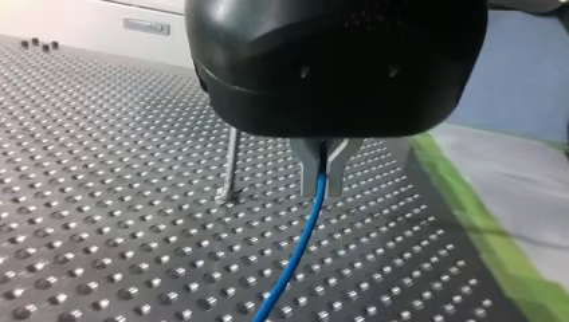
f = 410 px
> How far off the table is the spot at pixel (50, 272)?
The spot at pixel (50, 272) is 0 mm above the table.
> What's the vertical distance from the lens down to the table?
The camera is 156 mm above the table.
